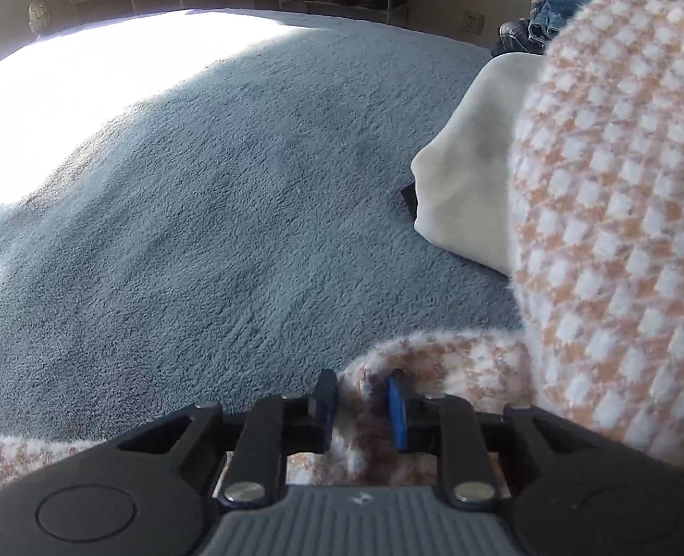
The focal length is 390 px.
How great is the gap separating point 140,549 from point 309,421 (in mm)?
59

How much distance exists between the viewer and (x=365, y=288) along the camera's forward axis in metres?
0.187

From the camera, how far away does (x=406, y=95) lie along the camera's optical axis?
312 millimetres

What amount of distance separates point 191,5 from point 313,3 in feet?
1.559

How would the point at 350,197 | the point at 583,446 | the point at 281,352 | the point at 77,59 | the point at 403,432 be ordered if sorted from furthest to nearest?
1. the point at 77,59
2. the point at 350,197
3. the point at 281,352
4. the point at 403,432
5. the point at 583,446

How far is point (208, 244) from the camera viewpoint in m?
0.203

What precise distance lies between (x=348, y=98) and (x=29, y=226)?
0.270m

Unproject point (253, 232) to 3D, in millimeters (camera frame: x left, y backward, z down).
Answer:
(48, -208, -25)

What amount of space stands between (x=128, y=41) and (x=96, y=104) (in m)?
0.236

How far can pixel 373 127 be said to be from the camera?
27.5 centimetres

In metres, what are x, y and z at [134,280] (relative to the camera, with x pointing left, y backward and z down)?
(0.111, -0.188, 0.000)

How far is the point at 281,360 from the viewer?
0.538 feet

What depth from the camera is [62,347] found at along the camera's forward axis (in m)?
0.162

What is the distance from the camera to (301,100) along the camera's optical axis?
298 mm

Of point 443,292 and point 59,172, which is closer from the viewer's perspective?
point 443,292

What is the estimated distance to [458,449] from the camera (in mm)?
74

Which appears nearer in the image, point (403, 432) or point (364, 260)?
point (403, 432)

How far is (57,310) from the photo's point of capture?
17.5 centimetres

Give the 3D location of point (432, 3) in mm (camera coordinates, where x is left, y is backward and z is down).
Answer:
(-307, -1110, -980)

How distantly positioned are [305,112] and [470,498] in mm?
288

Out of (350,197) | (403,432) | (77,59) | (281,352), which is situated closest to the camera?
(403,432)

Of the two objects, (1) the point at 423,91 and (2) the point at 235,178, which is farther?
(1) the point at 423,91

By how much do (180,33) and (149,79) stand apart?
18.0cm
